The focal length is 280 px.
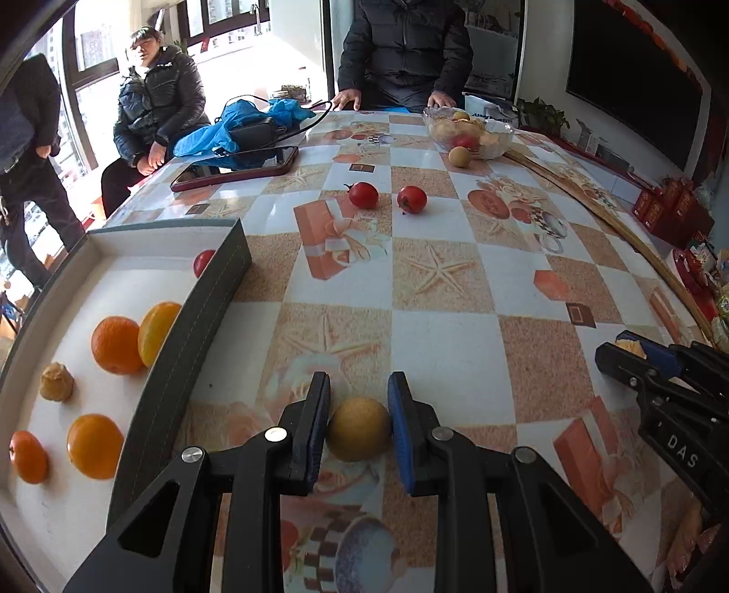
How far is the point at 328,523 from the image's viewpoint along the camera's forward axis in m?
0.090

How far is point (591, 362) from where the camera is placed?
0.128 m

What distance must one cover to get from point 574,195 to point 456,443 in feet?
1.175

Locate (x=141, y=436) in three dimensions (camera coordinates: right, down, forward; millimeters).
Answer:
(-91, 52, 83)

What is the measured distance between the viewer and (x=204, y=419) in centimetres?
11.7

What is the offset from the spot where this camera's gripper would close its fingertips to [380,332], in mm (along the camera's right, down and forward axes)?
(12, -24, 16)

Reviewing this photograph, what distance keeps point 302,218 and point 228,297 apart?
0.091m

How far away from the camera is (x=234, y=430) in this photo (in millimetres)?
114

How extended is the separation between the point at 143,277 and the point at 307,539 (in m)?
0.213

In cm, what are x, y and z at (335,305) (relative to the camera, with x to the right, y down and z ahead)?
(-1.3, -0.3, 15.7)

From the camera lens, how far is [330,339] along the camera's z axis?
0.472 ft

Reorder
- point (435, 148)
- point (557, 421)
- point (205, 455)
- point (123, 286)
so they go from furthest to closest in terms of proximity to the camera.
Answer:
point (435, 148), point (123, 286), point (557, 421), point (205, 455)

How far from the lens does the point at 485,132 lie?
0.876 feet

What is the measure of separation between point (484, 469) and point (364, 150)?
1.114 ft

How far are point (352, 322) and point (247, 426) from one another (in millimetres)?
76

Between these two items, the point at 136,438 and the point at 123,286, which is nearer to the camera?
the point at 136,438

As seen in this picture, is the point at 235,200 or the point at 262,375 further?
the point at 235,200

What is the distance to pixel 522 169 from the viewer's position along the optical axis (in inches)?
11.60

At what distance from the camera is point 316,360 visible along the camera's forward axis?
13.7 centimetres

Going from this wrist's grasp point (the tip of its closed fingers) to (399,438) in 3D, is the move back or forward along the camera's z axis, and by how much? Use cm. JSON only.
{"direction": "back", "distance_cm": 4.4}

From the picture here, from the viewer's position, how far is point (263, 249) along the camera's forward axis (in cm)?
19.1

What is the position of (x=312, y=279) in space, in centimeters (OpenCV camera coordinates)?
(-2.7, -2.0, 17.0)

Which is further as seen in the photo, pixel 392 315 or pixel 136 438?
pixel 392 315

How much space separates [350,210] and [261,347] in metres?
0.133

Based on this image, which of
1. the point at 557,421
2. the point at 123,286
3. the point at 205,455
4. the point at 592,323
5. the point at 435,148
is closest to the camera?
the point at 205,455

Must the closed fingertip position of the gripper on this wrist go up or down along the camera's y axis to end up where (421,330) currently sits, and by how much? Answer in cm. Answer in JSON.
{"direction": "up", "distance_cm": 2.4}

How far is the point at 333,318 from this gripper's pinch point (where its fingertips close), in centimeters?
4.0
